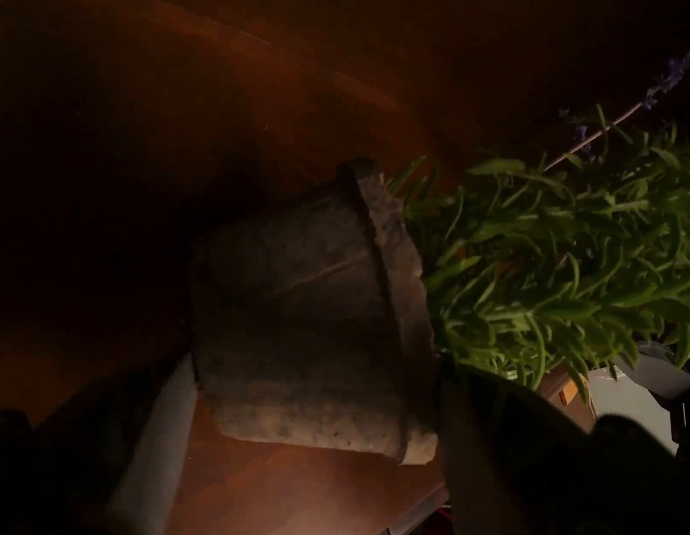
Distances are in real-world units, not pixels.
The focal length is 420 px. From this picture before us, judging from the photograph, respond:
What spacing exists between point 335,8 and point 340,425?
0.783 ft

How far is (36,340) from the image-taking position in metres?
0.116

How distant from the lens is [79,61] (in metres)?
0.154

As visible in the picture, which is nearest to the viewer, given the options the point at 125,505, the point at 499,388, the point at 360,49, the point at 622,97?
the point at 125,505

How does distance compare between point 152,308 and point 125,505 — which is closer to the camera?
point 125,505

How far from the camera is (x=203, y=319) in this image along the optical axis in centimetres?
10.8

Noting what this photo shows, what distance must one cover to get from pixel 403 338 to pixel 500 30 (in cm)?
30.5

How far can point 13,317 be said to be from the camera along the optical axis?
0.113 meters

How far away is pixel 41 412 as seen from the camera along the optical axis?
111mm

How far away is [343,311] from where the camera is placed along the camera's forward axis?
0.101 meters

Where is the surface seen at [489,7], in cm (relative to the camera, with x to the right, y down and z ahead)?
(10.5, -18.3, 27.7)

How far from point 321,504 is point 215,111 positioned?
19.1cm

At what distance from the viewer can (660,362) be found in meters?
0.256

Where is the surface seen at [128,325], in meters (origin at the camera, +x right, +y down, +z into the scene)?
(-0.075, 0.021, 0.139)

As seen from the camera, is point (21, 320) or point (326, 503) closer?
point (21, 320)

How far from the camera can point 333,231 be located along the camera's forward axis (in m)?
0.106

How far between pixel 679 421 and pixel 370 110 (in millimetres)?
316

